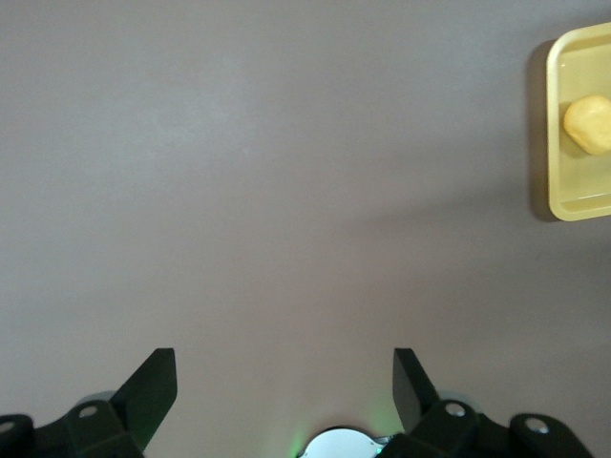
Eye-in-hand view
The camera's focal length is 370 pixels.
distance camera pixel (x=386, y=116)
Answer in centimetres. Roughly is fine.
54 cm
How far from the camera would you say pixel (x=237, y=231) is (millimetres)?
590 mm
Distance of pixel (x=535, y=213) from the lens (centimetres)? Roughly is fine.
56 cm
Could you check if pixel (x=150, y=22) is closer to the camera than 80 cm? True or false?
true
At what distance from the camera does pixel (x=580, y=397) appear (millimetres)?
637 mm
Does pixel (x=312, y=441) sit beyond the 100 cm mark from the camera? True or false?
false
